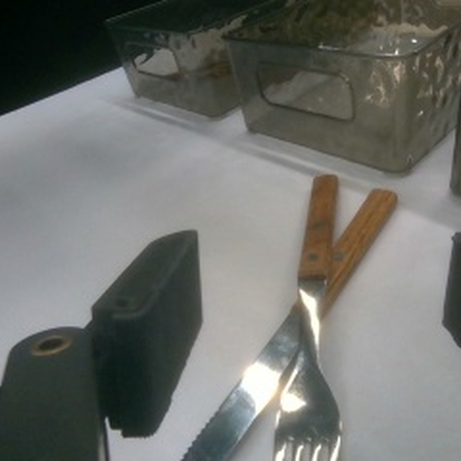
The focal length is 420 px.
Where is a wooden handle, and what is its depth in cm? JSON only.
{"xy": [362, 233], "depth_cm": 21.9}
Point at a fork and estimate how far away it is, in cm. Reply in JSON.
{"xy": [308, 427], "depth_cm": 15.3}
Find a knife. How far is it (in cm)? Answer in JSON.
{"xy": [216, 440], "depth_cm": 15.0}
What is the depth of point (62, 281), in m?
0.240
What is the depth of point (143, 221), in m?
0.272
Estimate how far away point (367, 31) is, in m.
0.459
